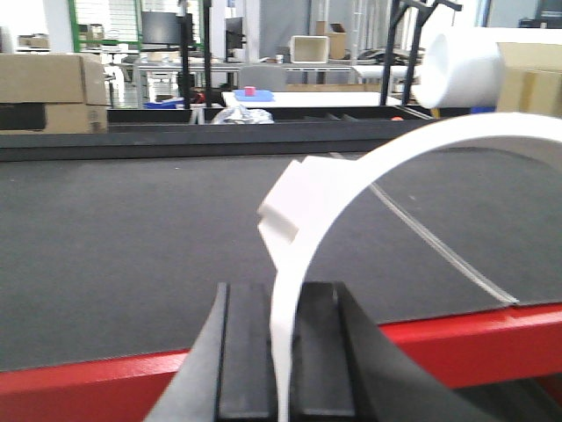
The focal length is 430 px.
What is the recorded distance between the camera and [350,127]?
1307 mm

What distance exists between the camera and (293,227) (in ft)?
0.434

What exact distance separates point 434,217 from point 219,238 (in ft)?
1.450

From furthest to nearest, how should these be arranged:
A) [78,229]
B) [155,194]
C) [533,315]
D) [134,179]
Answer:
[134,179]
[155,194]
[78,229]
[533,315]

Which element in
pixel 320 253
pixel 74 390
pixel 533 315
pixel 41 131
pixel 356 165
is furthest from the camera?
pixel 41 131

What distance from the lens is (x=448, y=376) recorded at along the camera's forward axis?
580 millimetres

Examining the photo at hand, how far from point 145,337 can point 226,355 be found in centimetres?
50.7

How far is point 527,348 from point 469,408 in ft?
2.028

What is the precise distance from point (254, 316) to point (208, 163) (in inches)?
45.76

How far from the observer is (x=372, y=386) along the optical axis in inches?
2.86

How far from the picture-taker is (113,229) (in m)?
0.834

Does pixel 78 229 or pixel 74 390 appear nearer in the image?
pixel 74 390

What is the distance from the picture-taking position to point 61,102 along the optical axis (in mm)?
1190

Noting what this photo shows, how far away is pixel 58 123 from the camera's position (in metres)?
1.207

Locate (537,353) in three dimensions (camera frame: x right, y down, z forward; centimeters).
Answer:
(34.6, 21.3, 59.5)

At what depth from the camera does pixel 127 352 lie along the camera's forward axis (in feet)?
1.692

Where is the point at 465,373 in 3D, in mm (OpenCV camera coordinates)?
(245, 235, 585)

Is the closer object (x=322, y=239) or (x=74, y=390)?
(x=74, y=390)

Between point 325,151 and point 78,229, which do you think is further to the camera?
point 325,151

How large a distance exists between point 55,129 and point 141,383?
3.105 ft

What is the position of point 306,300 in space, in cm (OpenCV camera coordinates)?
(0.6, 2.4, 10.2)

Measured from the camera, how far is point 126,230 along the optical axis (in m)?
0.827

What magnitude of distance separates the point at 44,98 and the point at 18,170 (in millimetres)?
207
